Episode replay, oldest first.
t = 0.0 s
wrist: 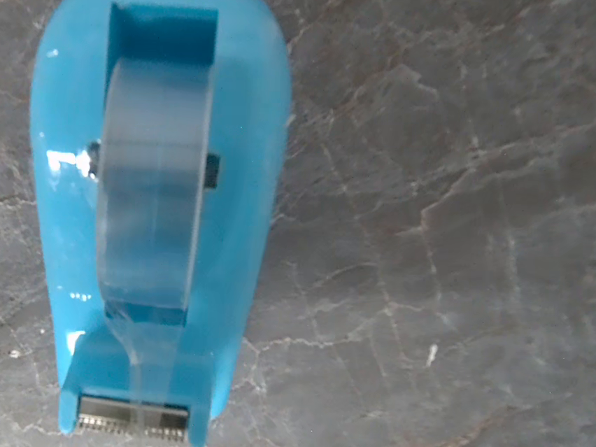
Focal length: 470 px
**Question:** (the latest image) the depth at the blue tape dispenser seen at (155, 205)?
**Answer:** 8.8 centimetres.

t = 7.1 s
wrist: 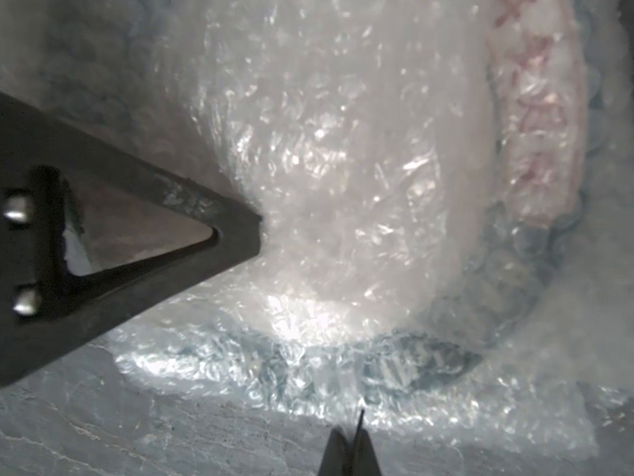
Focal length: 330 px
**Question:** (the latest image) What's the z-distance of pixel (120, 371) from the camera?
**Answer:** I'd say 17.8 centimetres.

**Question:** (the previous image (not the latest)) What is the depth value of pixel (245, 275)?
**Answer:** That's 11.2 centimetres.

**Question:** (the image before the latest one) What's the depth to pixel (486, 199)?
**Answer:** Close to 15.6 centimetres.

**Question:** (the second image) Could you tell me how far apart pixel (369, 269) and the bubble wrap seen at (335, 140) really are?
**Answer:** It's about 4.2 centimetres.

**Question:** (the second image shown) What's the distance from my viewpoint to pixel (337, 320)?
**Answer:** Its depth is about 12.5 centimetres.

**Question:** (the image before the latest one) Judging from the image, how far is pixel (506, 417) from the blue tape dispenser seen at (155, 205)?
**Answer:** The distance is about 13.0 centimetres.

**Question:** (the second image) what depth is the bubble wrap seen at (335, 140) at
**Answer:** It's about 10.5 centimetres away.

